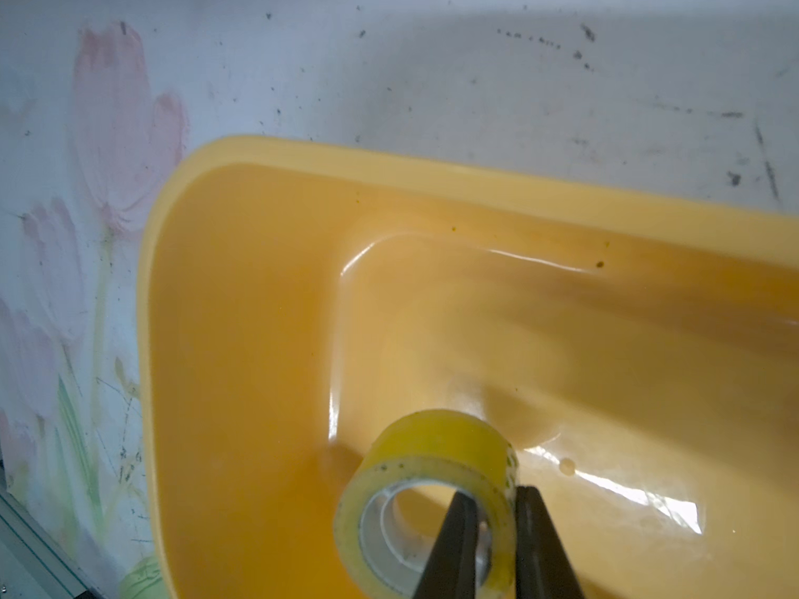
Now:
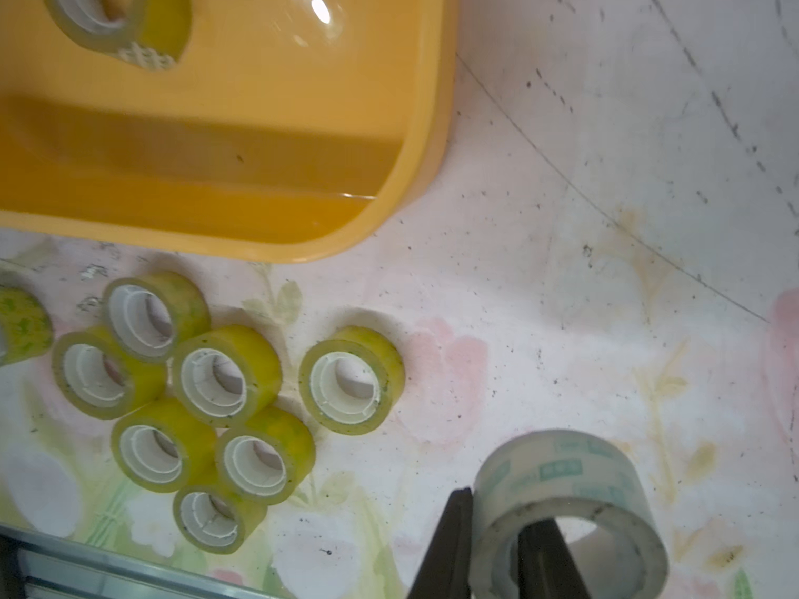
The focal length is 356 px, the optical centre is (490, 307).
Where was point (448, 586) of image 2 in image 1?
on the gripper
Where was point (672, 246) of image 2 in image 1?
out of view
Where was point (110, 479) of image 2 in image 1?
out of view
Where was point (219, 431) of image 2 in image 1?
out of view
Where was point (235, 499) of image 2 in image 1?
out of view
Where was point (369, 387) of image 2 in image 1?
out of view
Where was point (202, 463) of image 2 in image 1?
out of view
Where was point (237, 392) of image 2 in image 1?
out of view
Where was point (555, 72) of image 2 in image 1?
out of view
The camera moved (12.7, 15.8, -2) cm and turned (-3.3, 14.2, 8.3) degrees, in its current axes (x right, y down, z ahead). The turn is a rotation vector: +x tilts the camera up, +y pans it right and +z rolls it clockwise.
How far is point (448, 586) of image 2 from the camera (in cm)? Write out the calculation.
In image 1: it moves with the camera, so can't triangulate
Depth ≈ 6.3 cm
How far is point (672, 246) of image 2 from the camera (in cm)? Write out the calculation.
In image 1: out of view, so can't triangulate
Depth ≈ 15.7 cm
